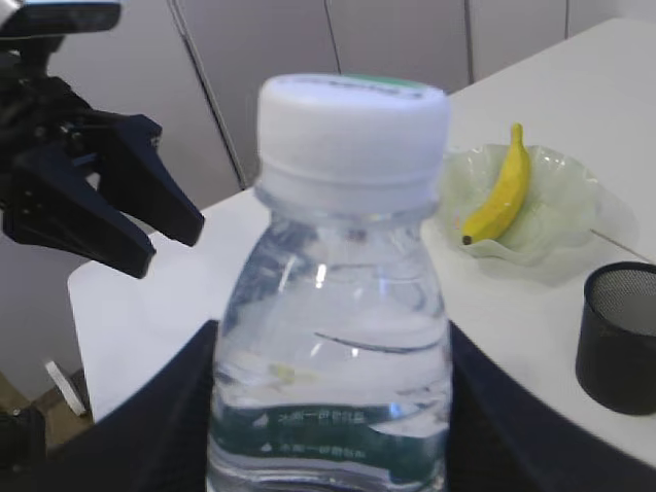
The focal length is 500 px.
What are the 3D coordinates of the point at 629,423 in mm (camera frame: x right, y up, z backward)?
(257, -151, -439)

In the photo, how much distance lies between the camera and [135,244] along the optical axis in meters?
0.248

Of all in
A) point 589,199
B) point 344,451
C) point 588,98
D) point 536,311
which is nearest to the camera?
point 344,451

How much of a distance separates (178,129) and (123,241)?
1101mm

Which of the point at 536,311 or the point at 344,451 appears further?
the point at 536,311

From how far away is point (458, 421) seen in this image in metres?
0.092

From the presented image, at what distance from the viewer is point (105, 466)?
6.6 centimetres

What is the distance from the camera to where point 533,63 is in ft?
3.313

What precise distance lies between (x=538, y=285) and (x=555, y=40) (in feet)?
3.179

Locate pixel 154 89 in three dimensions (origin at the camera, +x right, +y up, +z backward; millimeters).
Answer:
(-414, 376, -1204)

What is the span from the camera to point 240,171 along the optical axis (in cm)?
141.0

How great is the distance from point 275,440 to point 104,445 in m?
0.027

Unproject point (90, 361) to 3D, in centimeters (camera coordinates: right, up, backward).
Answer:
(-29.2, -14.2, -63.2)

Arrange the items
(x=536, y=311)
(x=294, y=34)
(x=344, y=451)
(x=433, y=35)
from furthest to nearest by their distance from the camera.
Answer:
(x=433, y=35)
(x=294, y=34)
(x=536, y=311)
(x=344, y=451)

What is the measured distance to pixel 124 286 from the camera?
729 mm

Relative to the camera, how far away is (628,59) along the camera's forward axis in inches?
36.95

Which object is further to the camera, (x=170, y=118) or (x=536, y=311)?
(x=170, y=118)

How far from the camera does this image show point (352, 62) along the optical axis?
1460 millimetres

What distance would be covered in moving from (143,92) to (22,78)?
101.2 cm

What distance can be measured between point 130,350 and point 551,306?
494 mm

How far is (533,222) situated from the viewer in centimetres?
65.5

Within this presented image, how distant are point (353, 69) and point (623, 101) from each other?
811 millimetres

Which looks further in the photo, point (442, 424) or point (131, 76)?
point (131, 76)
